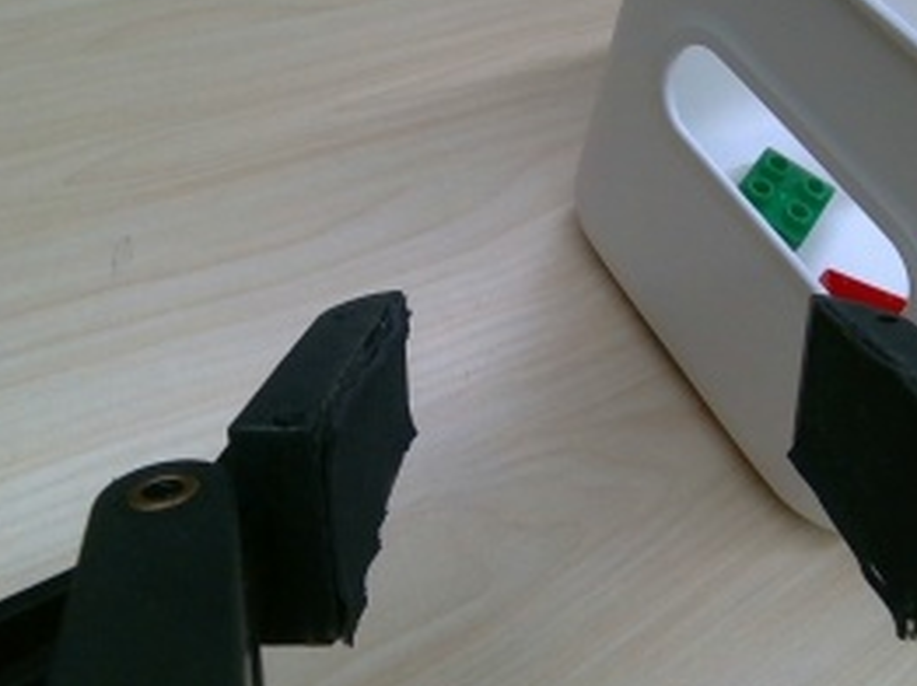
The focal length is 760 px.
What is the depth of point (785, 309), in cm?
19.5
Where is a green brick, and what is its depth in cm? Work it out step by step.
Position in the image: (785, 194)
Edges: (747, 172), (817, 219)
Apparent span = √((817 - 747)² + (219 - 172)²) = 84 px
Real span ≈ 3.1 cm
Depth = focal length · real span / apparent span = 760 · 3.1 / 84 = 28.0 cm
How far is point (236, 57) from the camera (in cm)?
31.0
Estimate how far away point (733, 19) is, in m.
0.175
